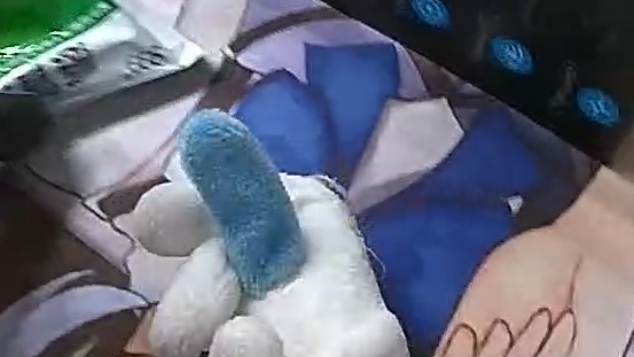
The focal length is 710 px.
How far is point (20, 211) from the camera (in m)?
0.158
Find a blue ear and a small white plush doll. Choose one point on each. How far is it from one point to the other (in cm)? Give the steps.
Blue ear: at (232, 175), depth ≈ 11.2 cm
Small white plush doll: at (276, 294), depth ≈ 11.6 cm
Gap in the image plane ≈ 2.1 cm
Depth gap = 11.6 − 11.2 = 0.4 cm
Distance = √(gap in the image plane² + depth gap²) = √(2.1² + 0.4²) = 2.1 cm
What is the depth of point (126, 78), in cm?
16.4
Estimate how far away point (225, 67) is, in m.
0.171
